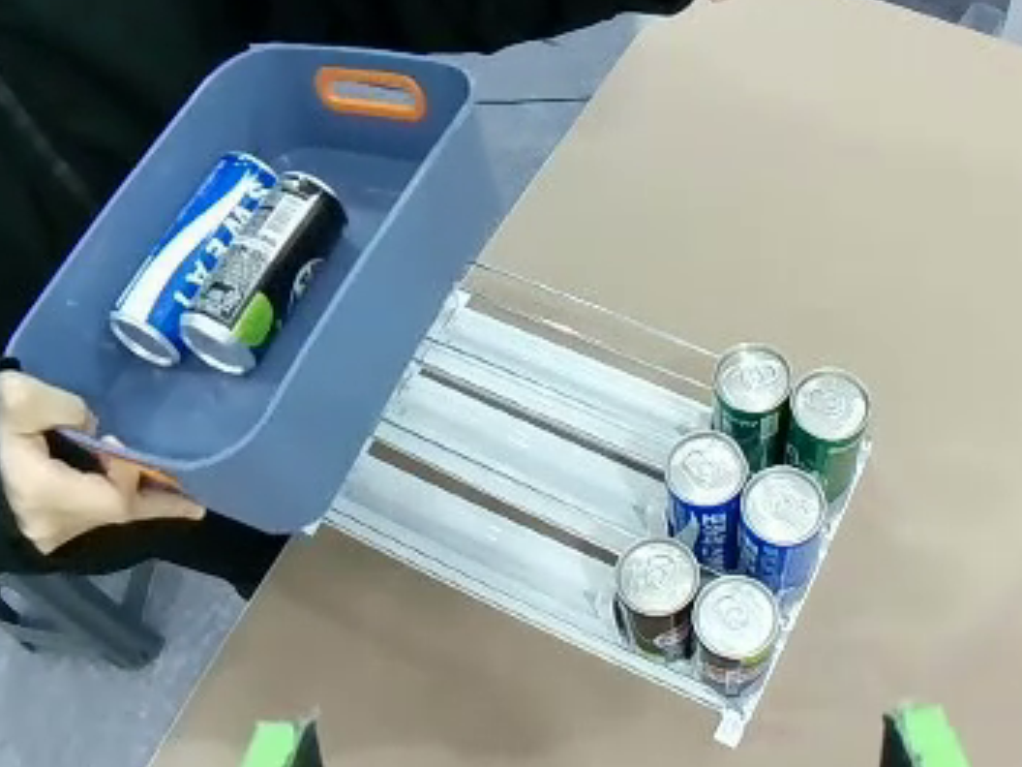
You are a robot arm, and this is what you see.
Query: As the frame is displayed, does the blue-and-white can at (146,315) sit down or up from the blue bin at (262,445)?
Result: Up
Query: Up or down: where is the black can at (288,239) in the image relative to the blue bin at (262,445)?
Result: Up
